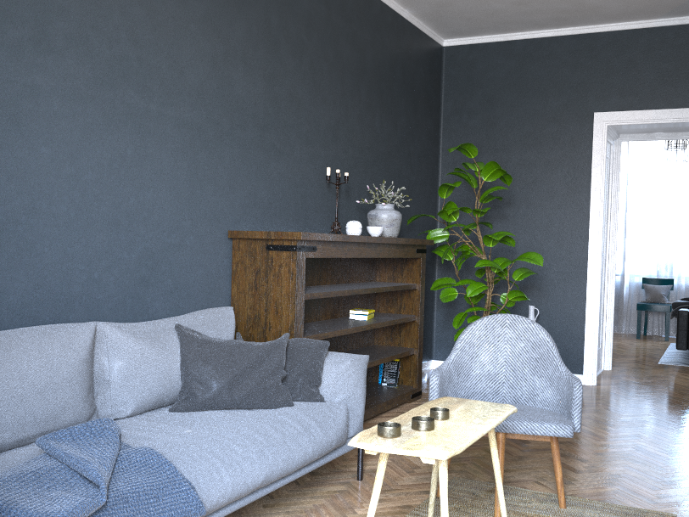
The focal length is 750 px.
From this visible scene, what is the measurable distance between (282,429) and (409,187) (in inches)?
144

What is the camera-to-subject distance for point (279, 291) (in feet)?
12.8

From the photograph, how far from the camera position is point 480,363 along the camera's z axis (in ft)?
11.3

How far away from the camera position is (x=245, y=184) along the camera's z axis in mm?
4175

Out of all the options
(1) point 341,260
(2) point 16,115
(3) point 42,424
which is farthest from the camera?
(1) point 341,260

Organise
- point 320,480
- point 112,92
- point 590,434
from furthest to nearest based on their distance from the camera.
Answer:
point 590,434
point 320,480
point 112,92

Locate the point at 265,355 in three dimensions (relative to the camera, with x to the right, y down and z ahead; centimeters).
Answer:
(-33, 41, 316)

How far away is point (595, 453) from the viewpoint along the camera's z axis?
4.11m

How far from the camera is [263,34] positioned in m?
4.28

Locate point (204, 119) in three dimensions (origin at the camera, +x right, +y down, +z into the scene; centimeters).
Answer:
(-71, -70, 384)

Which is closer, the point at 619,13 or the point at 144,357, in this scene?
the point at 144,357

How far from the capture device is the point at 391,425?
2.27 metres

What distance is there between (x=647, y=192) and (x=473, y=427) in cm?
889

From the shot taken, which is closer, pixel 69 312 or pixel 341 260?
pixel 69 312

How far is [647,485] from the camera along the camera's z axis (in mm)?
3573

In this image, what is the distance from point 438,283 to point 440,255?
223 millimetres

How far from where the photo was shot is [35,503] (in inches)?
74.3

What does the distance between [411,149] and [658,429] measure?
9.56 feet

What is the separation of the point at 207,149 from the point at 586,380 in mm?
3962

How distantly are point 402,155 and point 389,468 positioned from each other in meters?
3.05

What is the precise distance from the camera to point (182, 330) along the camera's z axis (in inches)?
124

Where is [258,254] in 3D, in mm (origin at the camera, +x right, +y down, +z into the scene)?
(-453, -22, 3972)
